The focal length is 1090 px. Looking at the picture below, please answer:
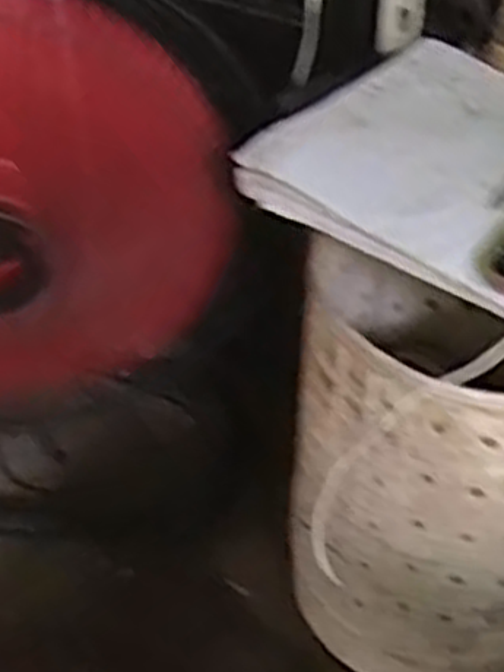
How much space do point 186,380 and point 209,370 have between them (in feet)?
0.077

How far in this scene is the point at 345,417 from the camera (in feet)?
2.501

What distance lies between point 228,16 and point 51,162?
0.615 feet

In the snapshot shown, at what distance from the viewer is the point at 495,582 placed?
0.774m

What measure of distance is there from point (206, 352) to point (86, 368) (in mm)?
109

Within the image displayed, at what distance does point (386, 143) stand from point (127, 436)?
0.398 metres

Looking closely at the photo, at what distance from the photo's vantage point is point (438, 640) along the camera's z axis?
83.4 cm

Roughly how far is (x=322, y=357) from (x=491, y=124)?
215 millimetres

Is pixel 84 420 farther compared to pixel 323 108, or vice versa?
pixel 84 420

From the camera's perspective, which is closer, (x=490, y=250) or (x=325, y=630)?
(x=490, y=250)

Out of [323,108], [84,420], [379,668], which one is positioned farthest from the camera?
[84,420]

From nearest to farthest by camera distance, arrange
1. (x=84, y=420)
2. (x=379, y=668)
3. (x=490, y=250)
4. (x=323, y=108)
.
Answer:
(x=490, y=250) < (x=323, y=108) < (x=379, y=668) < (x=84, y=420)

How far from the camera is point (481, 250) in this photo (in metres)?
0.663

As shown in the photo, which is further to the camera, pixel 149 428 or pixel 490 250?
pixel 149 428

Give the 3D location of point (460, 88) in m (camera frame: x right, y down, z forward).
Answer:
(0.155, -0.184, 0.800)

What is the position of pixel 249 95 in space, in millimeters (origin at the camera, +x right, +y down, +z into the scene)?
(-2, -191, 860)

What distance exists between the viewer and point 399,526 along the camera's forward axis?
0.766 m

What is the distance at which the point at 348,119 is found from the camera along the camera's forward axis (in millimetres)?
791

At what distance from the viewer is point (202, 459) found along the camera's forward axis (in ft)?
3.449

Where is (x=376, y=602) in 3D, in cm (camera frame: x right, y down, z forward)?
(9.4, 20.1, 83.4)

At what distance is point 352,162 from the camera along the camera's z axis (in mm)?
772

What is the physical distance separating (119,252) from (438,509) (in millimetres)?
333

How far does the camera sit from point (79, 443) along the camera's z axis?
1.017 meters
